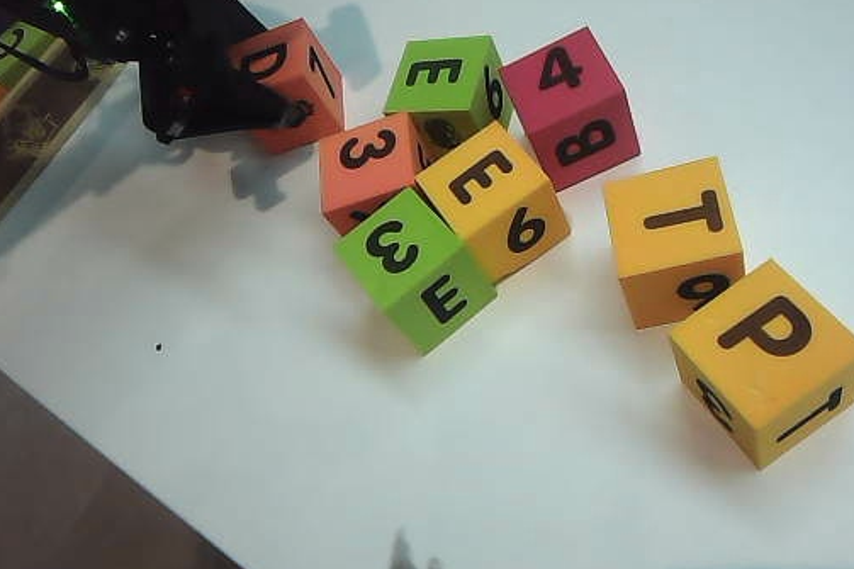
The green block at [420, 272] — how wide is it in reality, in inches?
1.9in.
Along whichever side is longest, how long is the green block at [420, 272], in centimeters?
7.0cm.
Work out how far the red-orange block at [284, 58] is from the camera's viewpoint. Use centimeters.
45.7cm.
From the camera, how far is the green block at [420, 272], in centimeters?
35.2cm.
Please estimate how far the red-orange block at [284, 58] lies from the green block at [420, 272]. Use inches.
7.4in.
